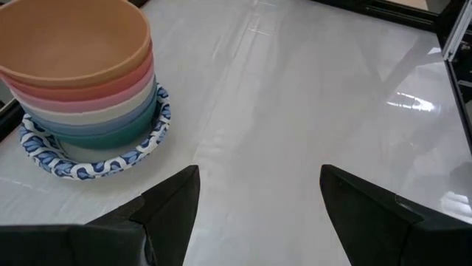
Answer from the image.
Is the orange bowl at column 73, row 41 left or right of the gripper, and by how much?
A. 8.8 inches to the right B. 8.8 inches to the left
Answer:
B.
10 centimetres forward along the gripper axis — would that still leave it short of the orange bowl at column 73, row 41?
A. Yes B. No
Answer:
A.
